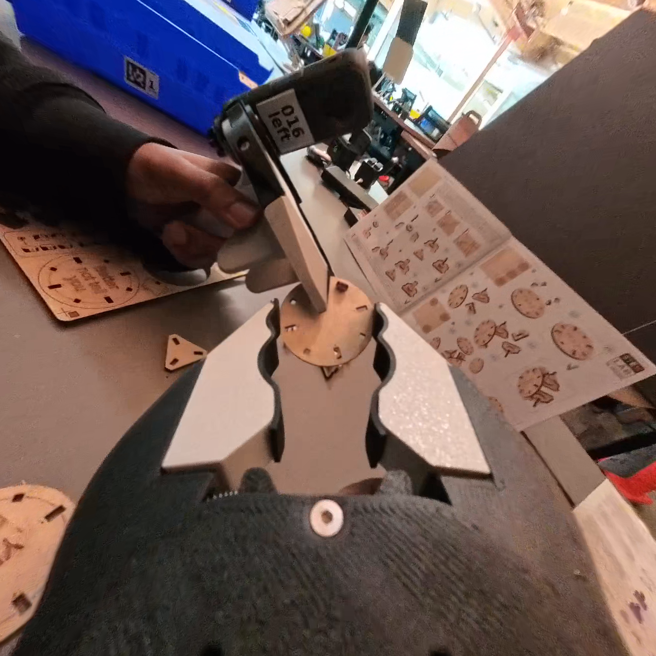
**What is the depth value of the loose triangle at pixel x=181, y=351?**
I'd say 7.8 inches.

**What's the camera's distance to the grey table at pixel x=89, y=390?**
Close to 6.2 inches.

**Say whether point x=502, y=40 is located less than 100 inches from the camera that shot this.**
no

